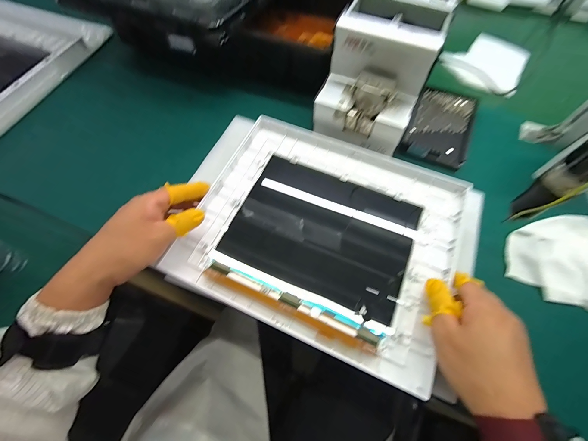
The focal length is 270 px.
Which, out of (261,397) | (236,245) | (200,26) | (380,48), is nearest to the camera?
(380,48)

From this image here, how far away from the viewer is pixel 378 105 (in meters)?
0.33

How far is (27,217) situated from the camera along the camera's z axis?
449mm

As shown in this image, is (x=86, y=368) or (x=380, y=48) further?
(x=380, y=48)

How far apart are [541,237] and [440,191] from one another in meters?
0.14

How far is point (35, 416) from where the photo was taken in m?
0.23

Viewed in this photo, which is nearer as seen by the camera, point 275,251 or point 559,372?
point 559,372

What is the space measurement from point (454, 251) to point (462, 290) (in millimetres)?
55

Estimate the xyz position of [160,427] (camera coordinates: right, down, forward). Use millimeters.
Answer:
(-197, 306, 393)

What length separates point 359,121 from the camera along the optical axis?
0.35 meters

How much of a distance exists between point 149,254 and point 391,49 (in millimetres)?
353

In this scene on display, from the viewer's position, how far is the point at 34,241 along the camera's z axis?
475mm

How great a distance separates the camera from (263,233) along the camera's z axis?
1.25 metres

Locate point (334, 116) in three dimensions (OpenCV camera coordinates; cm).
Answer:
(5.4, -14.1, 35.9)

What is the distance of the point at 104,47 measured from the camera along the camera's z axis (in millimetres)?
521

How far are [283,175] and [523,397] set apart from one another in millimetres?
881

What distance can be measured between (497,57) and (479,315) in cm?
54.1

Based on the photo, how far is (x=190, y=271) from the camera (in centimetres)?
30.9

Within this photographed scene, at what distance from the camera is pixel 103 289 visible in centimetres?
25.8

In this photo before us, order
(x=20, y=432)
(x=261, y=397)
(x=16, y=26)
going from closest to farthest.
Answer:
(x=20, y=432) < (x=261, y=397) < (x=16, y=26)

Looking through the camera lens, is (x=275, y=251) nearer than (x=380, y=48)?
No

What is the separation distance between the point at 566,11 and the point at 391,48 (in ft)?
1.99

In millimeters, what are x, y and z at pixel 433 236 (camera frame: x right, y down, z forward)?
(171, 19, 326)
